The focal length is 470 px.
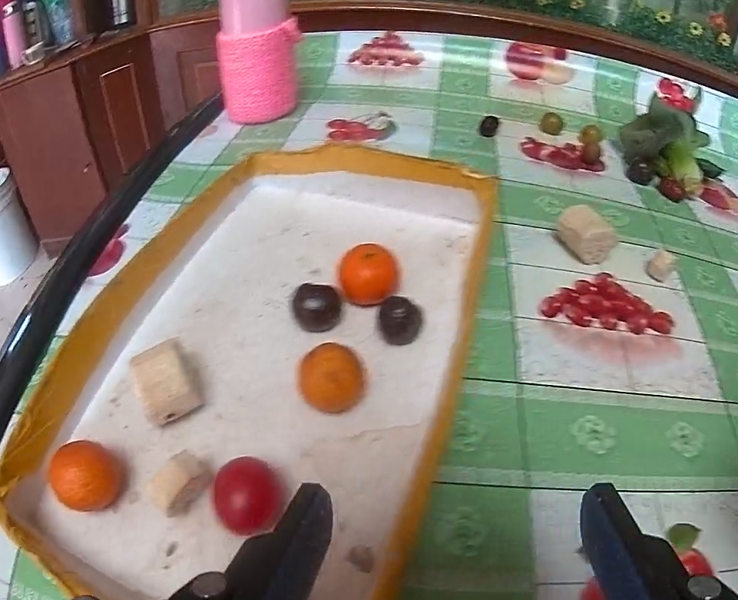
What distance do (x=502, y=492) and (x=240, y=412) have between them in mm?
131

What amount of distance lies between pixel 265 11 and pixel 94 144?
1.160 meters

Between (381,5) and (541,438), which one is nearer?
(541,438)

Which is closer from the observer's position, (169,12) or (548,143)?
(548,143)

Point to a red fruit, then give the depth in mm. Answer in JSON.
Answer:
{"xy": [245, 494], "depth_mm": 169}

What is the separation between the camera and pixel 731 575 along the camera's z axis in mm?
146

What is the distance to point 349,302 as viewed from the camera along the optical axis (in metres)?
0.273

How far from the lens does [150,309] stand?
0.885 feet

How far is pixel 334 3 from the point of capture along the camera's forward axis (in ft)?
3.465

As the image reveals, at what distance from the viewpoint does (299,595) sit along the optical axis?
0.081 meters

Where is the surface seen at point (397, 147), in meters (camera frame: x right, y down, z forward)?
(0.022, -0.138, 0.411)

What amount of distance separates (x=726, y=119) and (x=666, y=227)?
0.333m

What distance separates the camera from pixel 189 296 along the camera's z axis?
27.9 cm

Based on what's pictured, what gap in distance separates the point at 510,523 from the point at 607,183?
1.083ft

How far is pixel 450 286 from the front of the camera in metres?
0.280

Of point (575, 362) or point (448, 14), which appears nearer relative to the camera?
point (575, 362)

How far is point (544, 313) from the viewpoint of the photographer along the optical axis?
0.268 meters

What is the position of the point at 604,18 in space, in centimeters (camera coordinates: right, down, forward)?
(60.3, -82.5, 103.8)

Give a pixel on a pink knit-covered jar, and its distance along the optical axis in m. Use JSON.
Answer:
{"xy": [256, 54], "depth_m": 0.400}

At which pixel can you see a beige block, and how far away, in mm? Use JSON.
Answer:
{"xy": [587, 233], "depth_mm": 283}
